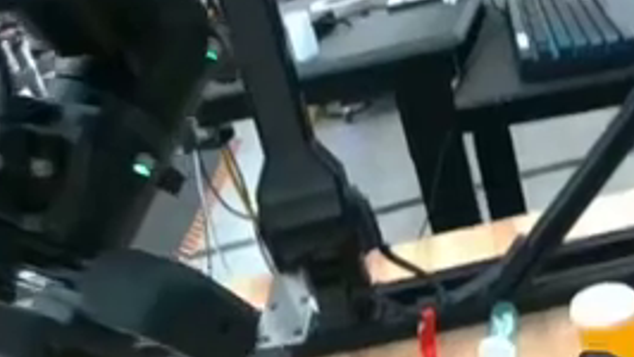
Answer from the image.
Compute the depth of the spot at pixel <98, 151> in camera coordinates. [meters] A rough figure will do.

0.29 meters.

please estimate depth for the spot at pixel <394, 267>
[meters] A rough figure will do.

0.75 meters.

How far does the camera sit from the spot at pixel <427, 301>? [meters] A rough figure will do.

0.64 meters.

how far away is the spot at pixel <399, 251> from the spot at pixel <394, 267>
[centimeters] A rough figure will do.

4 centimeters.

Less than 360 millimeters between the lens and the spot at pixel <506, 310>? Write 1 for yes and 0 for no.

0

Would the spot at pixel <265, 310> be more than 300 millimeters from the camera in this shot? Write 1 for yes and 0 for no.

1

